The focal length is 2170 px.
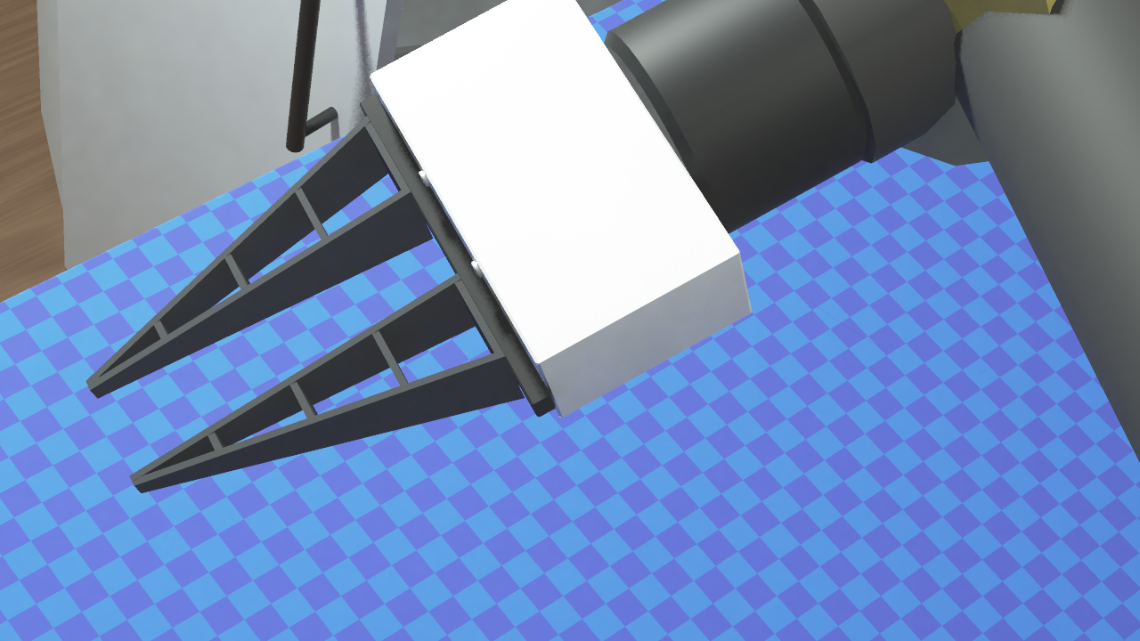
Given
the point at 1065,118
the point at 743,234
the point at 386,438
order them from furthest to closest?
the point at 743,234, the point at 386,438, the point at 1065,118

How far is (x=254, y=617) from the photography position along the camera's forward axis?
0.821 m

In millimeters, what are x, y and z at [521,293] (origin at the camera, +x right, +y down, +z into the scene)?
(-13, -7, 592)

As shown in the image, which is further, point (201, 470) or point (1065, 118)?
point (201, 470)

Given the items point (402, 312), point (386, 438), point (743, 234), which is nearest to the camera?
point (402, 312)

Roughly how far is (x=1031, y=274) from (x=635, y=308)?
17.45 inches

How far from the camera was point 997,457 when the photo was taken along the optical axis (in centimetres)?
92.3

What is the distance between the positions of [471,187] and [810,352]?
357 millimetres

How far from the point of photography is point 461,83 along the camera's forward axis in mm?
624

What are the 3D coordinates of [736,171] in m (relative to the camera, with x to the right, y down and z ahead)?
(0.046, -0.041, 0.601)

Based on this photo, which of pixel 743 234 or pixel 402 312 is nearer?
pixel 402 312

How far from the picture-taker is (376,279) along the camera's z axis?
92.0 centimetres

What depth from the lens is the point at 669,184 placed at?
23.59 inches

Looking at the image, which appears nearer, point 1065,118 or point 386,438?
point 1065,118

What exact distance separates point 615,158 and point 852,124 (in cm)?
6.7

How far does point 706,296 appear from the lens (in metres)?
0.599

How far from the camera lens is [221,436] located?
23.98 inches

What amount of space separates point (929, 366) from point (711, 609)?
16.3 centimetres

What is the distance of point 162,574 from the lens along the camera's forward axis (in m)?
0.824

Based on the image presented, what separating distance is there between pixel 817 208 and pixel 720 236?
0.402 metres

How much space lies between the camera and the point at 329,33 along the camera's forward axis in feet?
4.176

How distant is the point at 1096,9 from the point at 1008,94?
0.104 ft

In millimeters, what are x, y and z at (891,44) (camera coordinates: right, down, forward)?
(89, -76, 598)
